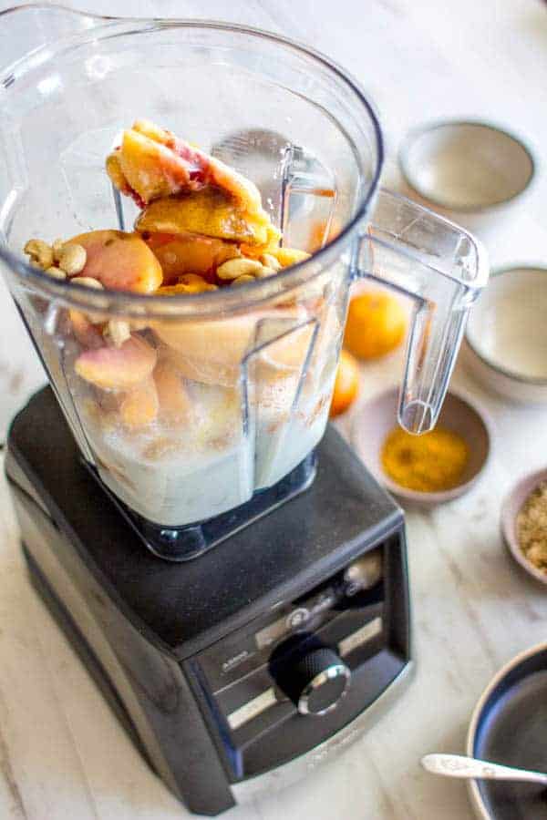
- How far is the pink ceramic bowl @ 450,418 away from the peach slice with red skin @ 172,167 in cm? Format: JSON
- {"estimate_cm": 34.8}
- Find the distance between the orange fruit @ 374,324 and the camera. [cm] Format: JSON
- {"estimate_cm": 99.1}
- From this vantage point, how far off is the peach slice with red skin @ 172,167 in cm? Format: JSON
- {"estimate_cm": 69.0}
- Say the depth of the bowl of ground spice @ 423,453. [cm] Format: JSON
- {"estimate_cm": 95.9}
- Depth of the pink ceramic bowl @ 450,418 from the viewer in cm? Format: JSON
- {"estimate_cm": 96.7}
- The surface at 145,309 vs the surface at 517,334, which is nearer the lens? Format: JSON
- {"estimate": "surface at 145,309"}
- Tell me the distance from the viewpoint to the white ceramic bowl @ 467,169. [cm] Format: JSON
- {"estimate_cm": 109.5}
- Length of the straight line joining the white ceramic bowl @ 467,169 and the orange fruit @ 374,324 in cm? Format: JSON
- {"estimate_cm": 18.1}
